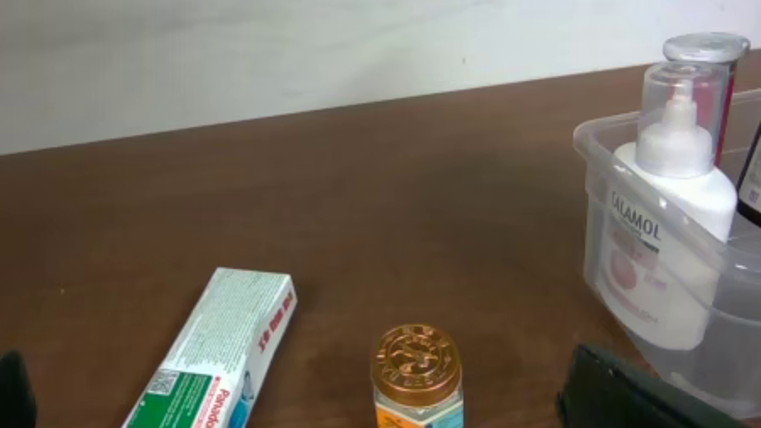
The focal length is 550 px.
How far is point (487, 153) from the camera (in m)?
0.484
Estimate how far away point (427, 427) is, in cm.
23.5
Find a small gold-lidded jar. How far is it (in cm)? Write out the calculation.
Location: (415, 359)
Edge pixels: (374, 394), (460, 390)
Apparent span = sqrt((460 - 374)^2 + (394 - 390)^2) = 86 px
Real span ≈ 3.7 cm
Depth = focal length * real span / apparent span = 550 * 3.7 / 86 = 23.7 cm
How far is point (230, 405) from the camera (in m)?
0.262
